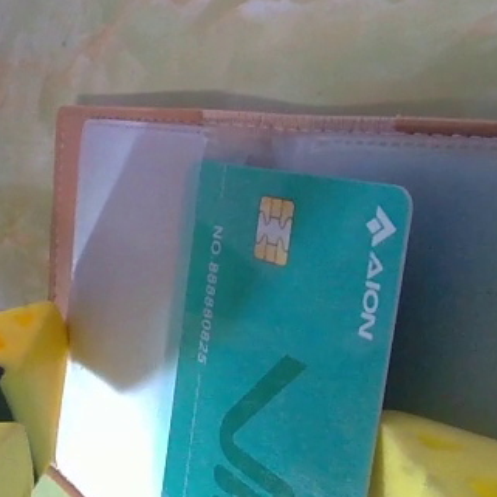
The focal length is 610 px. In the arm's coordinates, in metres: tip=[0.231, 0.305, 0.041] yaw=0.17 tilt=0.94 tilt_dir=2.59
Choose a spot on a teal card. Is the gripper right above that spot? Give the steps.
Teal card: at (281, 380)
Going straight down, the gripper lands at: (242, 433)
Error right in the picture: about 0.009 m
Error up in the picture: about 0.010 m
Picture right, in the arm's axes = (cos(yaw), sin(yaw)) = (cos(0.17), sin(0.17)) = (0.986, 0.169)
Picture up, in the arm's axes = (-sin(yaw), cos(yaw)) = (-0.169, 0.986)
Move = error right * picture right + error up * picture up = 0.009 * (0.986, 0.169) + 0.010 * (-0.169, 0.986) = (0.007, 0.011) m
Goal = tip + move = (0.231, 0.305) + (0.007, 0.011) = (0.238, 0.316) m
Length of the move = sqrt(0.007^2 + 0.011^2) = 0.013 m
Lined up (within 0.02 m)? 0.013 < 0.02, so yes
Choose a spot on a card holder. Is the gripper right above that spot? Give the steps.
Card holder: at (150, 127)
Going straight down, the gripper lands at: (242, 433)
Error right in the picture: about -0.038 m
Error up in the picture: about 0.062 m
Picture right, in the arm's axes = (cos(yaw), sin(yaw)) = (cos(0.17), sin(0.17)) = (0.986, 0.169)
Picture up, in the arm's axes = (-sin(yaw), cos(yaw)) = (-0.169, 0.986)
Move = error right * picture right + error up * picture up = -0.038 * (0.986, 0.169) + 0.062 * (-0.169, 0.986) = (-0.048, 0.055) m
Goal = tip + move = (0.231, 0.305) + (-0.048, 0.055) = (0.183, 0.360) m
Length of the move = sqrt((-0.048)^2 + 0.055^2) = 0.073 m
Lined up (within 0.02 m)? 0.073 >= 0.02, so no
